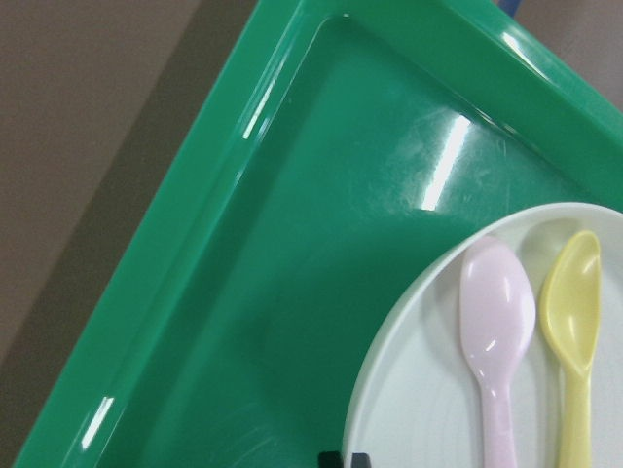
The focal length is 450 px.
camera depth of the spot at (x=568, y=374) (millimetres):
191
point-to-point distance the spot at (x=451, y=231)–the spot at (x=572, y=292) (millimetres):
55
spatial distance the spot at (x=568, y=374) to the spot at (x=150, y=201) (millimetres):
185
the spot at (x=572, y=292) z distance from camera (millimetres):
186
the spot at (x=451, y=231) distance from lens (millimetres):
210
camera depth of the spot at (x=150, y=201) (millimetres):
168
